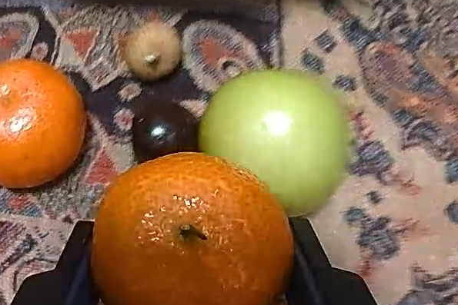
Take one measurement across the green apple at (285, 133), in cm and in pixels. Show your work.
True size ≈ 4.6 cm
Edges: (221, 87), (344, 175)
Apparent size = √((344 − 221)² + (175 − 87)²) = 151 px
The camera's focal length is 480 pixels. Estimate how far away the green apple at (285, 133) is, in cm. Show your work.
Distance = focal length × true size / apparent size = 480 × 4.6 / 151 = 14.6 cm
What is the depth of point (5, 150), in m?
0.145
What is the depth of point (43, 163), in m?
0.150
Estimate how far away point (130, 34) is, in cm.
18.3
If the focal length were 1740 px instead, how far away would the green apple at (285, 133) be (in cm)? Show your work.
Distance = focal length × true size / apparent size = 1740 × 4.6 / 151 = 53.0 cm
